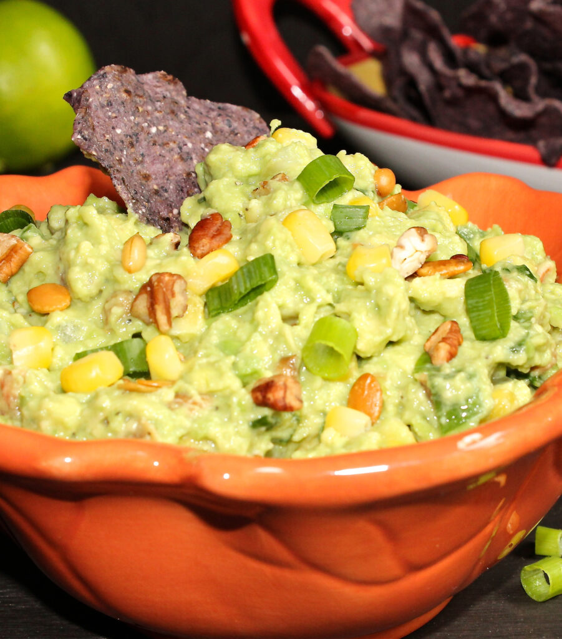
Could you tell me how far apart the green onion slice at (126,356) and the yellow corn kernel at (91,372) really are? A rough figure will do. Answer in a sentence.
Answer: From the green onion slice at (126,356) to the yellow corn kernel at (91,372) it is 1 cm.
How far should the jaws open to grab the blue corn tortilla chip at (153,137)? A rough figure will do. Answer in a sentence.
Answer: A grasp on the blue corn tortilla chip at (153,137) requires a jaw opening of about 4 cm.
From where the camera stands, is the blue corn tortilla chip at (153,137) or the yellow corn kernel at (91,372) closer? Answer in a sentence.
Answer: Between the yellow corn kernel at (91,372) and the blue corn tortilla chip at (153,137), the nearer to the camera turns out to be the yellow corn kernel.
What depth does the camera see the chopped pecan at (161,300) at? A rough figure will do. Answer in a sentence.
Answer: The range from the camera to the chopped pecan at (161,300) is 23 cm.
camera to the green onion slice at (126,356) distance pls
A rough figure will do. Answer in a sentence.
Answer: The range from the camera to the green onion slice at (126,356) is 23 cm.
